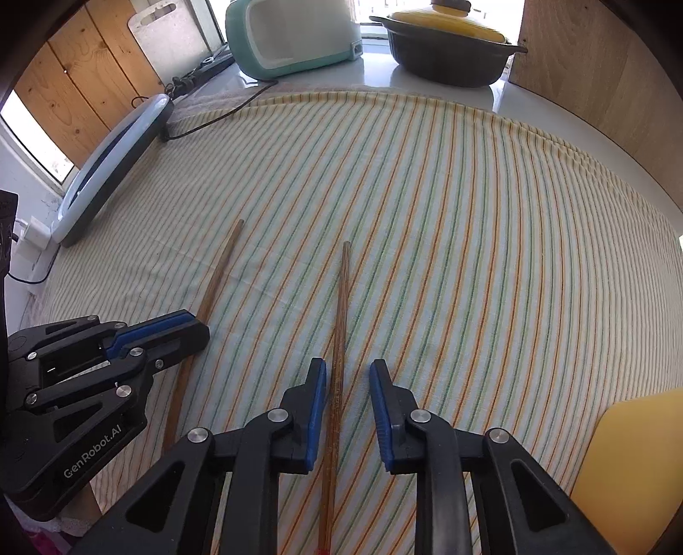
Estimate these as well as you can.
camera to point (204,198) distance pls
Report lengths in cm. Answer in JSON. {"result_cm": 17.4}
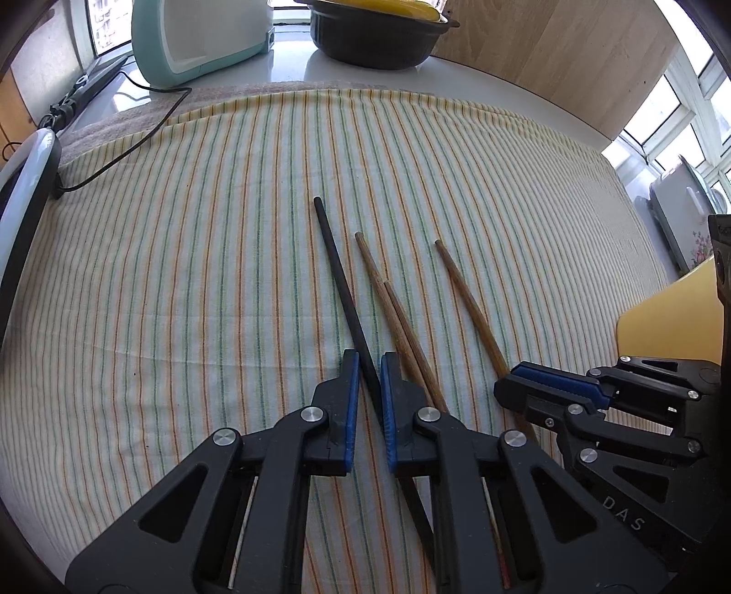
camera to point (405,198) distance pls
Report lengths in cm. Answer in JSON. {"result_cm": 16.4}
